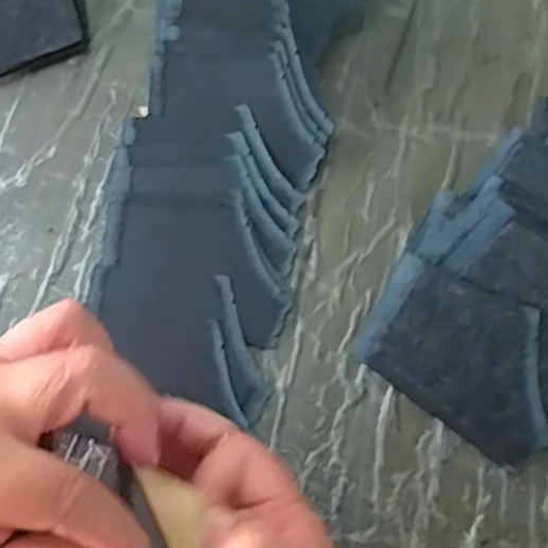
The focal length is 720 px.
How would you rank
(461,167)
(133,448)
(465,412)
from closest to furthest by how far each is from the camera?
(133,448), (465,412), (461,167)

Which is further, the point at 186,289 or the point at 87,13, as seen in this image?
the point at 87,13

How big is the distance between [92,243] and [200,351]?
0.090 meters

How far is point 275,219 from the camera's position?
418mm

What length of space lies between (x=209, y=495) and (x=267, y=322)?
12.5 centimetres

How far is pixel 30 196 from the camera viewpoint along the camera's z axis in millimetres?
423

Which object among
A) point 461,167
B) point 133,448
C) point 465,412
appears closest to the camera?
point 133,448

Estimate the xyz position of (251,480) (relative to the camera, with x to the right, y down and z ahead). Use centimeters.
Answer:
(-0.9, 7.9, 30.1)

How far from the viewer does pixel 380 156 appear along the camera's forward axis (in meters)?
0.436

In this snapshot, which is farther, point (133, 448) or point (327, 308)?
point (327, 308)

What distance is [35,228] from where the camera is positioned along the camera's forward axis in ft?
1.375

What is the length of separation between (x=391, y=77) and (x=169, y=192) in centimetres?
16.1

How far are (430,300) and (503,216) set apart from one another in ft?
0.208

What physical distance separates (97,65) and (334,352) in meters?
0.232

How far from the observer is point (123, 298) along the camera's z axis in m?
0.402

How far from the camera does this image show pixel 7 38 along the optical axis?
0.433m

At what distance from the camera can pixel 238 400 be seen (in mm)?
394

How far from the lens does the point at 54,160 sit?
43.0cm

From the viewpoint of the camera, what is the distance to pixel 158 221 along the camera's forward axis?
412 mm

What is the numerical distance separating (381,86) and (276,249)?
0.425 ft

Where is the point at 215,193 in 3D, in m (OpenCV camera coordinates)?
(-0.034, -0.047, 0.415)

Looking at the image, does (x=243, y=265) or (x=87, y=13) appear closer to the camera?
(x=243, y=265)

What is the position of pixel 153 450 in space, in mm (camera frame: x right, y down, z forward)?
(-44, 63, 276)
